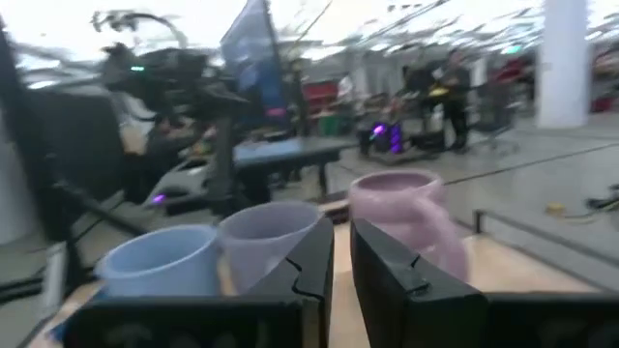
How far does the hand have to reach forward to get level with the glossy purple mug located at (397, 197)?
approx. 139 mm
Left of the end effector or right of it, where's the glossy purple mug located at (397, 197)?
right
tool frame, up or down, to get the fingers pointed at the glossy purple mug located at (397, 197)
down
